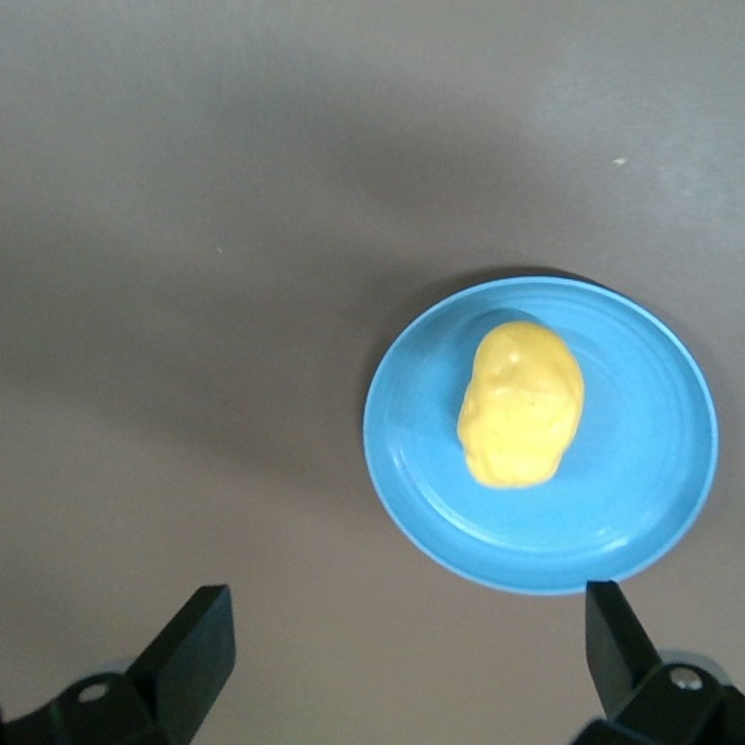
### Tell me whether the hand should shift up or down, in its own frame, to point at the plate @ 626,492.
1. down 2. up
1

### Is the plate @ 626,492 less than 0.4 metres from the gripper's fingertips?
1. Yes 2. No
1

